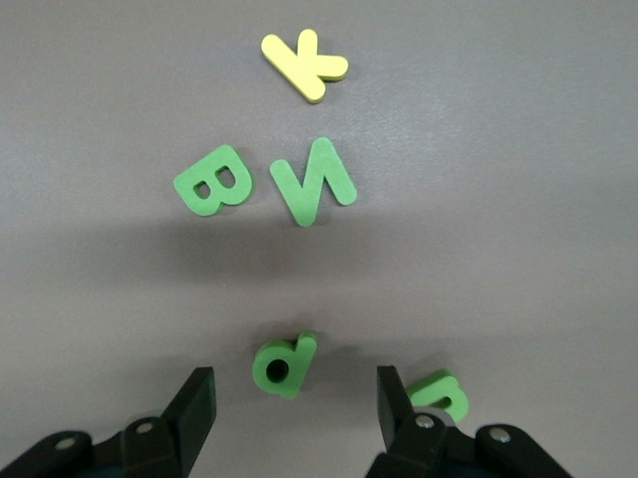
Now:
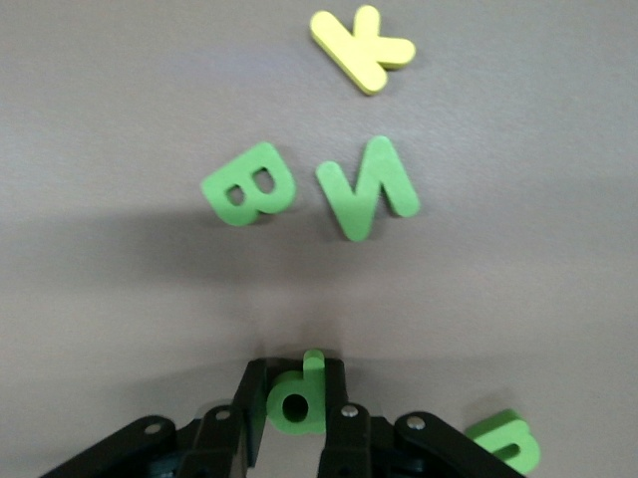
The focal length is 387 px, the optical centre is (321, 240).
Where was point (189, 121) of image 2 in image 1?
[162, 128]
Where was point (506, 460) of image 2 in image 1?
[441, 411]
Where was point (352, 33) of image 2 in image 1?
[295, 53]
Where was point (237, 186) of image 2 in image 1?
[204, 182]
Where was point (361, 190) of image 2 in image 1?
[307, 184]
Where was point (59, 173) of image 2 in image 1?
[52, 175]
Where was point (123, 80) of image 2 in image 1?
[105, 94]
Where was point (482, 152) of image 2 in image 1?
[411, 149]
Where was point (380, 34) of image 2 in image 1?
[318, 53]
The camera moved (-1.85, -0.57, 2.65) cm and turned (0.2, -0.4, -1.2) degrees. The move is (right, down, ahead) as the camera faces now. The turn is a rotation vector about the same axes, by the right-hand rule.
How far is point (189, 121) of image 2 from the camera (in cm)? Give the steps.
Match in image 1: (162, 128)
Lens distortion: small
Corrected for the turn = (162, 128) rotated by (-0.2, 0.4, 1.2) degrees = (168, 127)
Disparity in x = 168 - 189 = -21 px
Pixels from centre = 168 - 321 = -153 px
Depth = (focal length * move right - pixels from centre * move ahead) / disparity = (387 * (-1.85) - (-153) * 2.65) / (-21) = (-715.95 - (-405.45)) / (-21) = -310.5 / (-21) = 14.8 cm
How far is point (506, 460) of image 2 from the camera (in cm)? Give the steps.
Match in image 1: (441, 411)
Lens distortion: small
Corrected for the turn = (441, 411) rotated by (-0.2, 0.4, 1.2) degrees = (441, 416)
Disparity in x = 441 - 506 = -65 px
Pixels from centre = 441 - 321 = 120 px
Depth = (focal length * move right - pixels from centre * move ahead) / disparity = (387 * (-1.85) - 120 * 2.65) / (-65) = (-715.95 - 318) / (-65) = -1033.95 / (-65) = 15.9 cm
